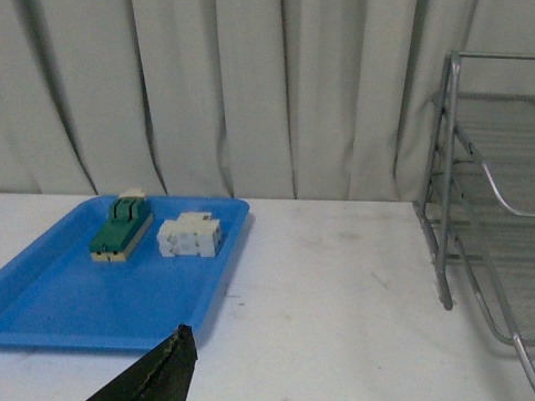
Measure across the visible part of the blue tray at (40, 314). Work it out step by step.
Real size ≈ 27.6 cm
Edge pixels: (0, 269), (223, 276)
Apparent size = √((223 - 0)² + (276 - 269)²) = 223 px
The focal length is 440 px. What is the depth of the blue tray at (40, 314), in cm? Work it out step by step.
Distance from the camera = focal length · real size / apparent size = 440 · 27.6 / 223 = 54.5 cm
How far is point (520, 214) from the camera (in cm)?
40.2
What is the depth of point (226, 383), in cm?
42.5
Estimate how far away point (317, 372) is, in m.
0.439
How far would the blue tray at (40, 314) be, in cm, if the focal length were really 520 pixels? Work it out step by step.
Distance from the camera = focal length · real size / apparent size = 520 · 27.6 / 223 = 64.4 cm
